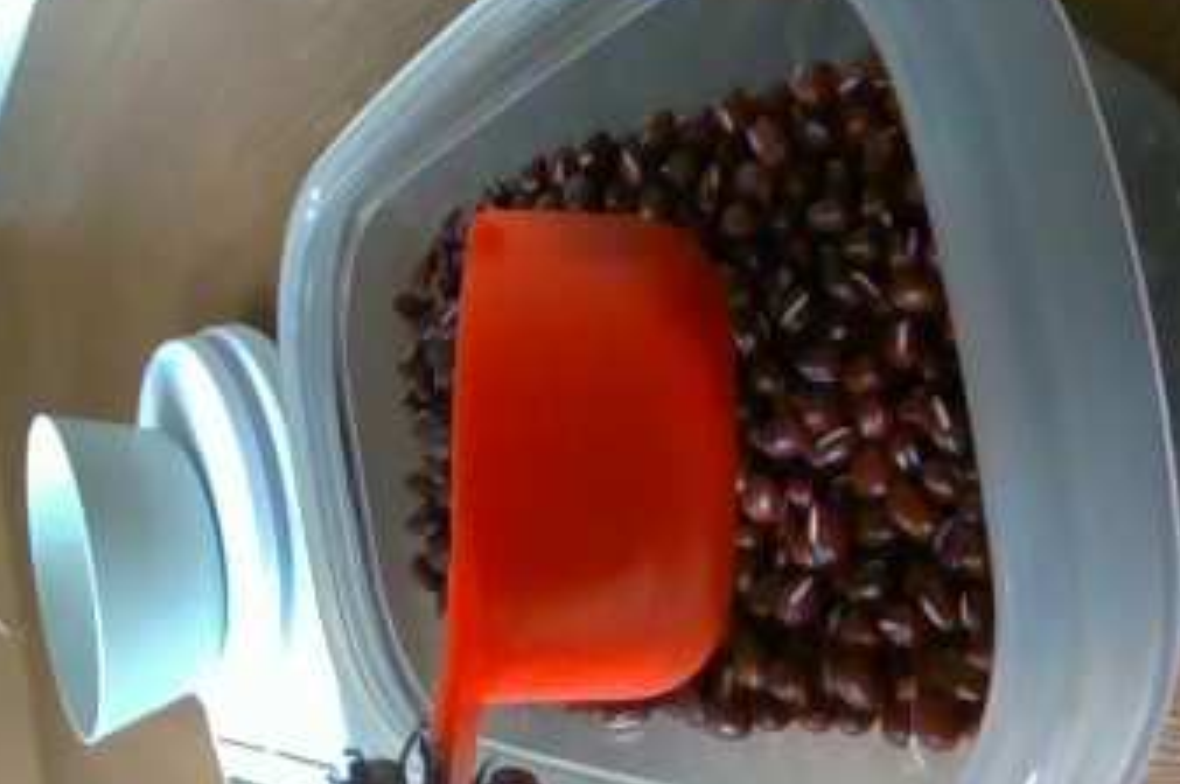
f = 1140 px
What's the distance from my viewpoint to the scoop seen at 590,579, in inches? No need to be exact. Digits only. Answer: 5
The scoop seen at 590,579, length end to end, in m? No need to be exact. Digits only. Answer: 0.06
